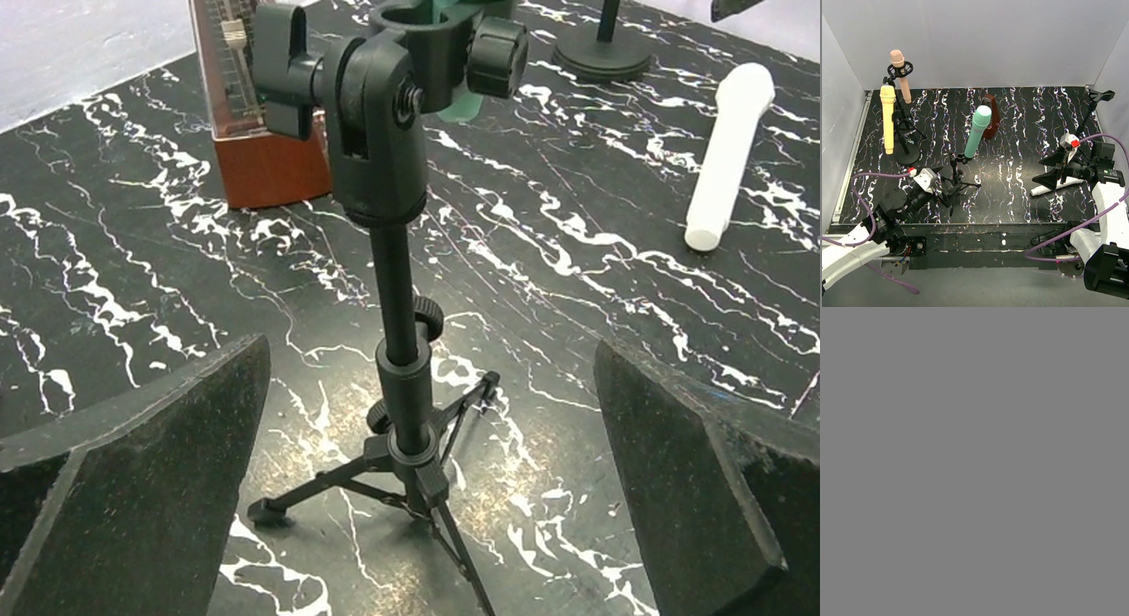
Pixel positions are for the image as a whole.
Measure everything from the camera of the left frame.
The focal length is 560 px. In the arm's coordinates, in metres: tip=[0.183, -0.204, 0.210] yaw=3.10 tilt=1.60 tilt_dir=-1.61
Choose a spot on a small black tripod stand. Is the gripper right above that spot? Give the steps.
Small black tripod stand: at (399, 365)
Where the gripper would land: (435, 506)
Error right in the picture ≈ -0.012 m
Error up in the picture ≈ 0.018 m
Picture right, in the arm's axes = (cos(yaw), sin(yaw)) = (cos(3.10), sin(3.10)) = (-0.999, 0.042)
Picture up, in the arm's axes = (-sin(yaw), cos(yaw)) = (-0.042, -0.999)
Move = error right × picture right + error up × picture up = -0.012 × (-0.999, 0.042) + 0.018 × (-0.042, -0.999) = (0.011, -0.018) m
Goal = tip + move = (0.183, -0.204) + (0.011, -0.018) = (0.194, -0.222) m
Length of the move = √(0.011² + (-0.018)²) = 0.021 m
Lined up (within 0.02 m)? 0.021 ≥ 0.02, so no
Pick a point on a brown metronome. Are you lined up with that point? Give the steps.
Brown metronome: at (244, 95)
Where the gripper would land: (435, 506)
Error right in the picture ≈ -0.151 m
Error up in the picture ≈ 0.305 m
Picture right, in the arm's axes = (cos(yaw), sin(yaw)) = (cos(3.10), sin(3.10)) = (-0.999, 0.042)
Picture up, in the arm's axes = (-sin(yaw), cos(yaw)) = (-0.042, -0.999)
Move = error right × picture right + error up × picture up = -0.151 × (-0.999, 0.042) + 0.305 × (-0.042, -0.999) = (0.138, -0.311) m
Goal = tip + move = (0.183, -0.204) + (0.138, -0.311) = (0.321, -0.515) m
Length of the move = √(0.138² + (-0.311)²) = 0.340 m
Lined up (within 0.02 m)? 0.340 ≥ 0.02, so no
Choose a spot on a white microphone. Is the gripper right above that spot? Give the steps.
White microphone: at (726, 151)
Where the gripper would land: (435, 506)
Error right in the picture ≈ 0.244 m
Error up in the picture ≈ 0.310 m
Picture right, in the arm's axes = (cos(yaw), sin(yaw)) = (cos(3.10), sin(3.10)) = (-0.999, 0.042)
Picture up, in the arm's axes = (-sin(yaw), cos(yaw)) = (-0.042, -0.999)
Move = error right × picture right + error up × picture up = 0.244 × (-0.999, 0.042) + 0.310 × (-0.042, -0.999) = (-0.257, -0.299) m
Goal = tip + move = (0.183, -0.204) + (-0.257, -0.299) = (-0.074, -0.503) m
Length of the move = √((-0.257)² + (-0.299)²) = 0.394 m
Lined up (within 0.02 m)? 0.394 ≥ 0.02, so no
